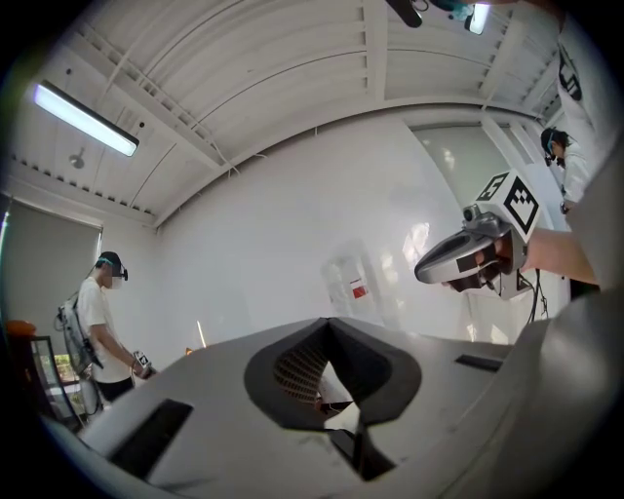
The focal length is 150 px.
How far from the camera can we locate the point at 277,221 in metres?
1.29

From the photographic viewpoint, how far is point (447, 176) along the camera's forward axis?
42.64 inches

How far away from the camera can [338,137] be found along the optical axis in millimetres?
1307

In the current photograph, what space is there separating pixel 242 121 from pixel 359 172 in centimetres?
127.6

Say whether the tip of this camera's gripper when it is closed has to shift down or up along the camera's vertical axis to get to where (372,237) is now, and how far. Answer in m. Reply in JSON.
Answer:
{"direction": "up", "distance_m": 0.119}

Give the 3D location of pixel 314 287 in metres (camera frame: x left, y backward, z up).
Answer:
(0.037, -1.111, -0.326)

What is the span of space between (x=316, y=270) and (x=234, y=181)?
1.45m

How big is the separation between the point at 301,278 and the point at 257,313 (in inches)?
21.05

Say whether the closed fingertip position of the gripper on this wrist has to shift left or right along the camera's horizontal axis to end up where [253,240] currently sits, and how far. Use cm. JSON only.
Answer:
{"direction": "left", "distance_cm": 62.5}

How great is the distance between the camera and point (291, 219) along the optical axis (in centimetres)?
126.0

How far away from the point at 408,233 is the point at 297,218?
2.946 ft

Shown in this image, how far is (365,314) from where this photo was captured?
0.78 metres

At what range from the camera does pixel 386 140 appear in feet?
3.88

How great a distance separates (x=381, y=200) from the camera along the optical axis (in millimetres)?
1104

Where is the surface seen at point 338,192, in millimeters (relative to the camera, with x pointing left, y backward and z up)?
(-166, -1201, 455)

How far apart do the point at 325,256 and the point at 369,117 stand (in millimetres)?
1601

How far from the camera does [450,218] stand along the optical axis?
0.94 metres

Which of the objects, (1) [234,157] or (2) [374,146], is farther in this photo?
(1) [234,157]

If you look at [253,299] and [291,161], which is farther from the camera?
[291,161]

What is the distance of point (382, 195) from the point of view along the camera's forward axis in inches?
43.63

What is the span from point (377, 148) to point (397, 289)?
4.133 feet

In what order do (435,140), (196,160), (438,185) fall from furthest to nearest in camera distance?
(196,160), (435,140), (438,185)

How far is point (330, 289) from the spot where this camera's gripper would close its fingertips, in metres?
0.79

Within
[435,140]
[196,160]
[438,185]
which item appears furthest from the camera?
[196,160]

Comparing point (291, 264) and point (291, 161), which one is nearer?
point (291, 264)

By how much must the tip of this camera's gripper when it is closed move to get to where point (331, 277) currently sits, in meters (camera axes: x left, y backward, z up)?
(-0.068, -0.756, -0.135)

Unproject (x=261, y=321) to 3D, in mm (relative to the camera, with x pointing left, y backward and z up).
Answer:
(507, -1166, -665)
